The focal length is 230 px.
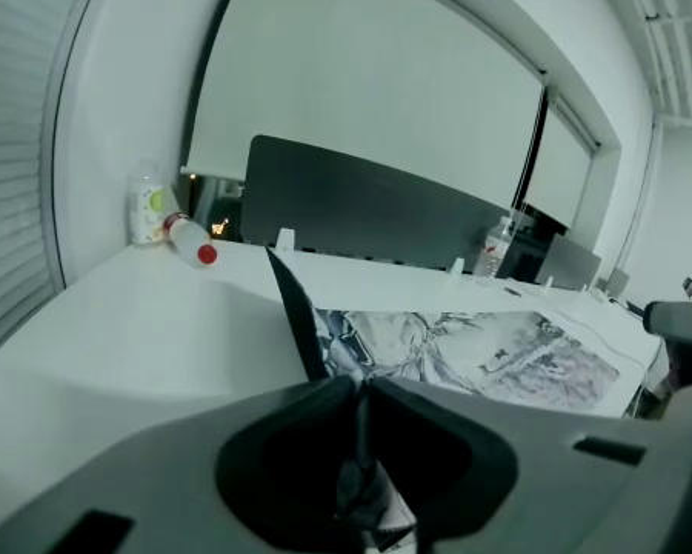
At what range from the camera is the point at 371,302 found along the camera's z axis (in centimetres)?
41.8

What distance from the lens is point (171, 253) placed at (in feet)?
1.33

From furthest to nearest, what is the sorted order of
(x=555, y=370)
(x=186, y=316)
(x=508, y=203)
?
(x=508, y=203), (x=555, y=370), (x=186, y=316)

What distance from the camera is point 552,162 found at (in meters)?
0.93

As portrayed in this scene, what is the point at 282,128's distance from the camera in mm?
567

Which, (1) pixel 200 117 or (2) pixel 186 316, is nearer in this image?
(2) pixel 186 316

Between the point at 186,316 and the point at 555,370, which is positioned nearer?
the point at 186,316

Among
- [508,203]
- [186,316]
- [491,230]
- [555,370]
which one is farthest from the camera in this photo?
[508,203]

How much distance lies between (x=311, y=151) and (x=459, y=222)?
456 millimetres

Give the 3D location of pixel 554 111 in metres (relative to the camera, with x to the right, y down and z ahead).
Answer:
(1.107, -0.885, 0.797)

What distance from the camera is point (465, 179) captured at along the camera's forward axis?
77.5cm

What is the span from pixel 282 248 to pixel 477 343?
45.6 cm

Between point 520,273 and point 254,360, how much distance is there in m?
1.58

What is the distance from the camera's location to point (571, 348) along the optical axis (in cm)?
39.8

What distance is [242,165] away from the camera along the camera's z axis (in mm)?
584

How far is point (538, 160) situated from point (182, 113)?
4.999ft

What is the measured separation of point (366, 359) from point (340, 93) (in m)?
0.69

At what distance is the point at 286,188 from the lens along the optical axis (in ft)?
1.60

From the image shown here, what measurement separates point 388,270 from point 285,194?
315 millimetres

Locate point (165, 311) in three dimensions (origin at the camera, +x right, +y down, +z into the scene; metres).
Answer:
(-0.235, 0.046, 0.262)

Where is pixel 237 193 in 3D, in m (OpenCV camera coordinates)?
(-0.583, -0.443, 1.145)

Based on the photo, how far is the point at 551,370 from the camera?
313 millimetres

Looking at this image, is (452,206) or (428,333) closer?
(428,333)
